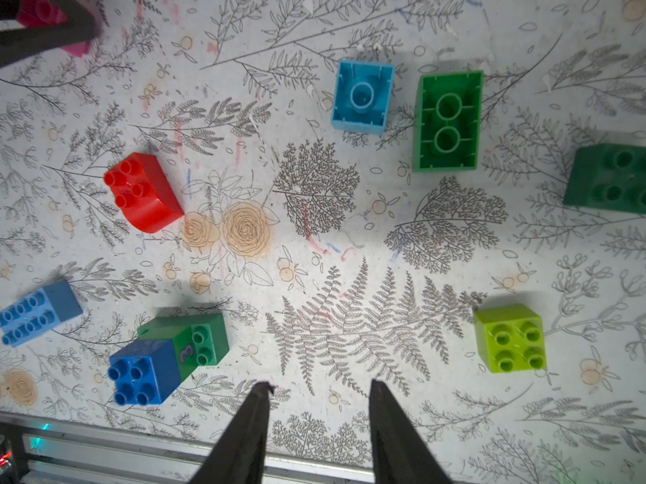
**In this photo, does the surface at (466, 385) lie less than 40 cm from the point the shot was taken from?
Options: Yes | No**
Yes

**Is the surface at (52, 380) nearer to the camera than the surface at (139, 189), or the other way round?
Options: the surface at (52, 380) | the surface at (139, 189)**
the surface at (139, 189)

**Any idea how far the surface at (261, 372) is from the surface at (275, 407)?
Options: 4.7 cm | 3.1 cm | 2.0 cm**
3.1 cm

